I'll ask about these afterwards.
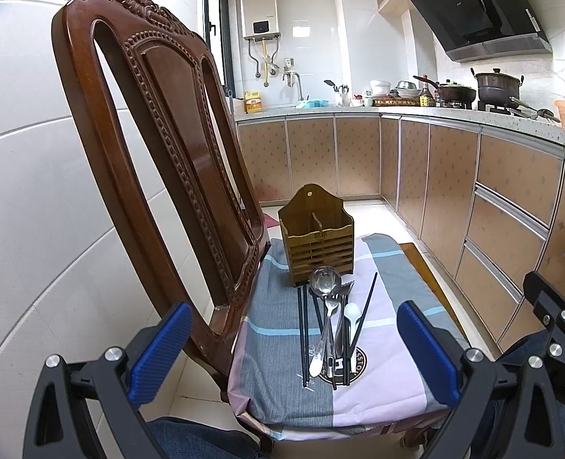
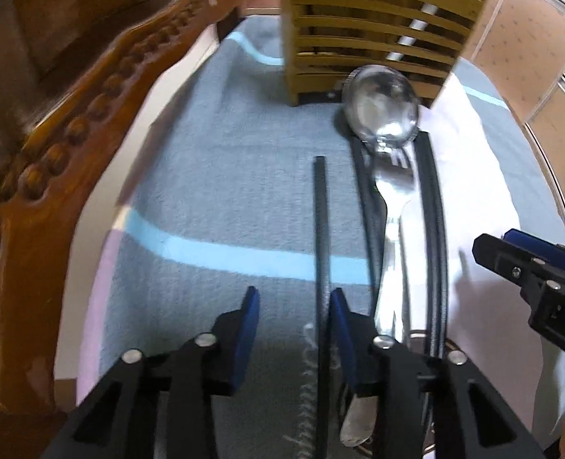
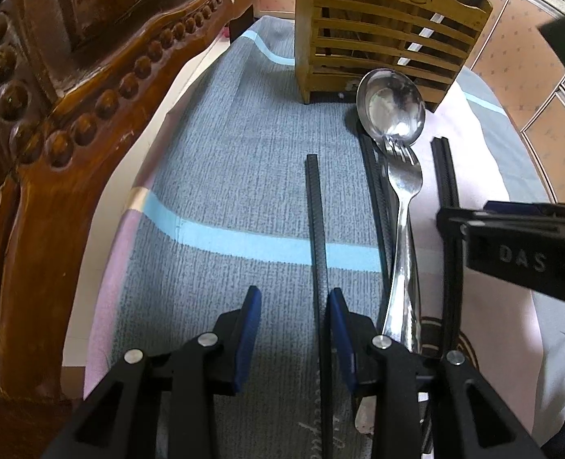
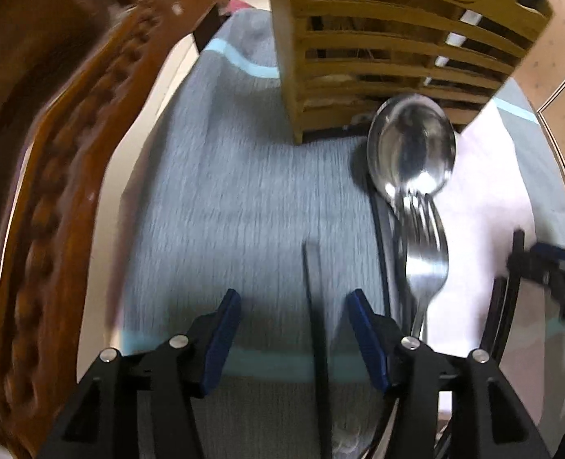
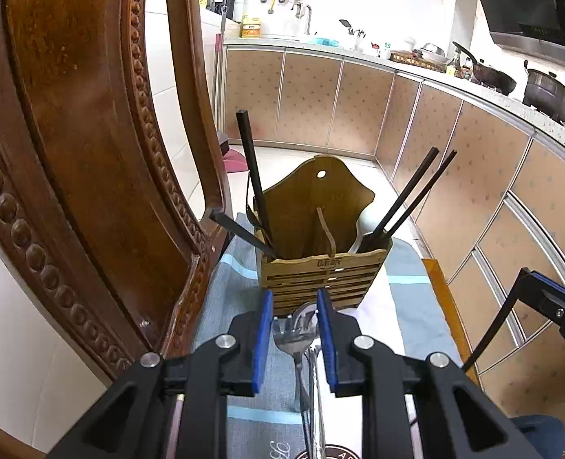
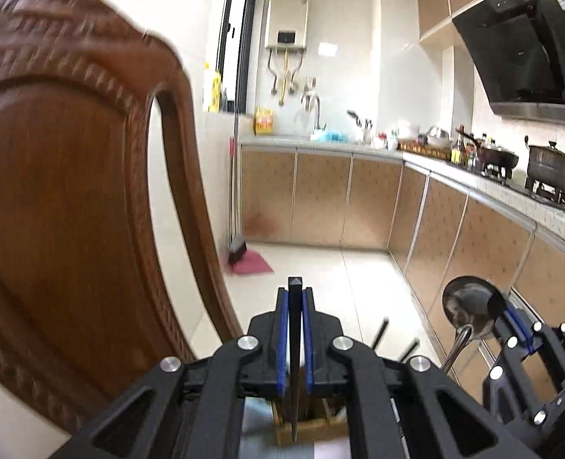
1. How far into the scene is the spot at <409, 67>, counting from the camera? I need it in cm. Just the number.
155.6
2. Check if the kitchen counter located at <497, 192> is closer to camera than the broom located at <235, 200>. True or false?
True
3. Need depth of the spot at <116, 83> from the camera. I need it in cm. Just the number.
16.4
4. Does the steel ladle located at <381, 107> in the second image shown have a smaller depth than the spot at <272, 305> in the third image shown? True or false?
False
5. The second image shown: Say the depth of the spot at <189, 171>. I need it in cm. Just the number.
16.3
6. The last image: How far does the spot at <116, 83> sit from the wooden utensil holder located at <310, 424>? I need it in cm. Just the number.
47.2
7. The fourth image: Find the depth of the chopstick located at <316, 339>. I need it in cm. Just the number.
11.2
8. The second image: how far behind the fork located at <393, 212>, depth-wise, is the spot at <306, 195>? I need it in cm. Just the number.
2.2
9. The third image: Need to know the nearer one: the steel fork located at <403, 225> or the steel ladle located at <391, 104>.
steel fork
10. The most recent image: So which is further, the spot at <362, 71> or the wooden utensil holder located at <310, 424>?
spot at <362, 71>
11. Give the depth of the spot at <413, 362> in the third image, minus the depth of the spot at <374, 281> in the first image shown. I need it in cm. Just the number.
-46.0
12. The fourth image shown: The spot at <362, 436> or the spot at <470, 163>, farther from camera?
spot at <470, 163>
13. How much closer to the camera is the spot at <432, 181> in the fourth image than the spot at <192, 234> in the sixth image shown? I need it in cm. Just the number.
18.4
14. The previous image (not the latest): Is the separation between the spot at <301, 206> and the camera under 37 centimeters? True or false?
True
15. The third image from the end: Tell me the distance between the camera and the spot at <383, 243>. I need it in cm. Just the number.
12.3
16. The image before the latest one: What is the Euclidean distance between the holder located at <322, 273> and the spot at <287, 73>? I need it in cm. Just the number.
169.9
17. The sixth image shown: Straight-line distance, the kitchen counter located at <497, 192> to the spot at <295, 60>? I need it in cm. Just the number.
200.7
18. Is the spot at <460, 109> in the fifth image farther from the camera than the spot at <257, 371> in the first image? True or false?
True
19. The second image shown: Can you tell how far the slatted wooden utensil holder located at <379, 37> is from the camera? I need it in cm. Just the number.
13.1
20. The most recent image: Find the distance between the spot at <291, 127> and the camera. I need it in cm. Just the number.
219.1
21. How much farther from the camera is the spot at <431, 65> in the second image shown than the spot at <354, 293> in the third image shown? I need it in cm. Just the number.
3.1
